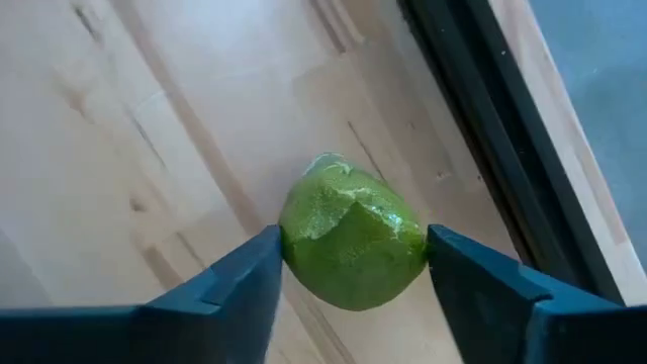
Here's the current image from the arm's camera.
How far do you reckon the dark frame rail at [505, 132] is from the green fruit at [351, 238] in millimeters? Digits only.
66
the depth at the dark frame rail at [505, 132] in millimeters? Digits only.
112
The green fruit at [351, 238] vs the spot at pixel [246, 152]: is the first one farther from the camera?
nope
What's the depth to the spot at pixel [179, 169] in millimeters? Digits only.
130
In terms of depth, which comes first from the camera: the spot at pixel [608, 20] or the spot at pixel [458, 309]?
spot at pixel [458, 309]
